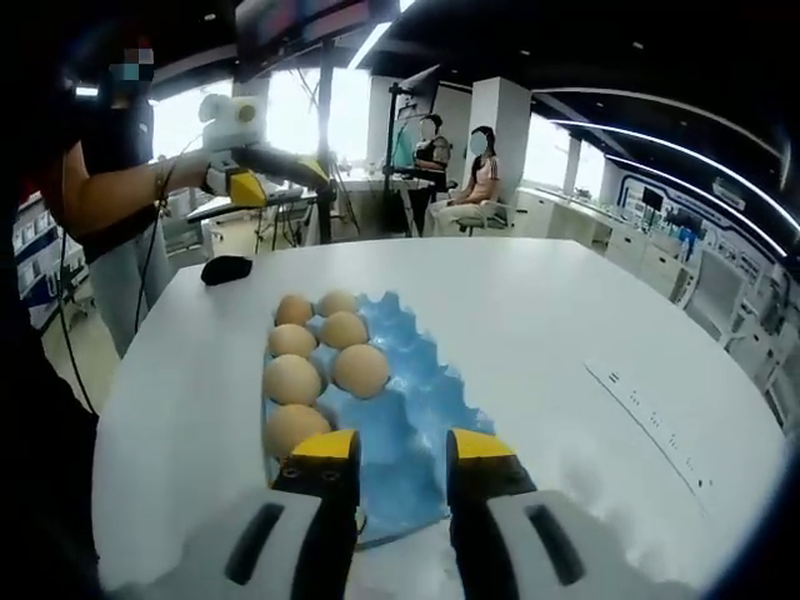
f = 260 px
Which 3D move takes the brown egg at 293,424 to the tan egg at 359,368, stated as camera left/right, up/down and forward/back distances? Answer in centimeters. 3 centimetres right, 2 centimetres up and 5 centimetres forward
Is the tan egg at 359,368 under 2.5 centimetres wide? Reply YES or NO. NO
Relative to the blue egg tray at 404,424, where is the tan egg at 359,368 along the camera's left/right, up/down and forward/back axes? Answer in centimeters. 3 centimetres left, 4 centimetres up and 1 centimetre forward
